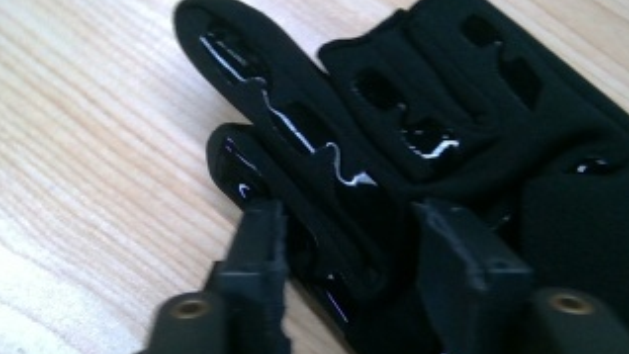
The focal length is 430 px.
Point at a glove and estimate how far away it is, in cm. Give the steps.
Position in the image: (444, 113)
Edge pixels: (344, 334), (557, 59)
Span in the image = sqrt((557 - 344)^2 + (334 - 59)^2) = 348 px
Physical span ≈ 8.3 cm
Depth = focal length * physical span / span in the image = 430 * 8.3 / 348 = 10.3 cm
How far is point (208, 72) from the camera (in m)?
0.11
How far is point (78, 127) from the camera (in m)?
0.12
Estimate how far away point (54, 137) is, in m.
0.12
